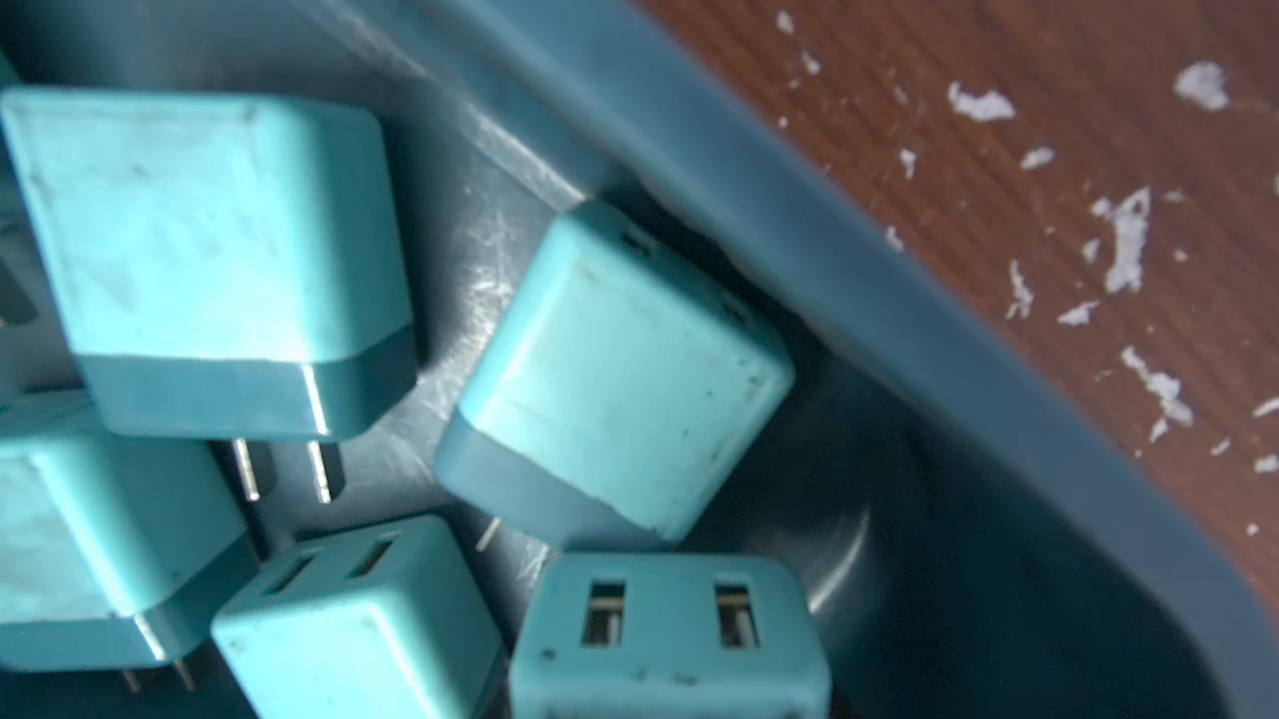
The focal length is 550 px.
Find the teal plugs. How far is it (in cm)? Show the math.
Location: (201, 241)
Edge pixels: (198, 438), (212, 95)
Size in pixels = sqrt((212 - 198)**2 + (438 - 95)**2) = 343 px
True size ~ 4.5 cm
Depth = focal length * true size / size in pixels = 550 * 4.5 / 343 = 7.2 cm
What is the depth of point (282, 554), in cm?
12.1
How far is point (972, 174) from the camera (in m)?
0.09
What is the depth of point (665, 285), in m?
0.08
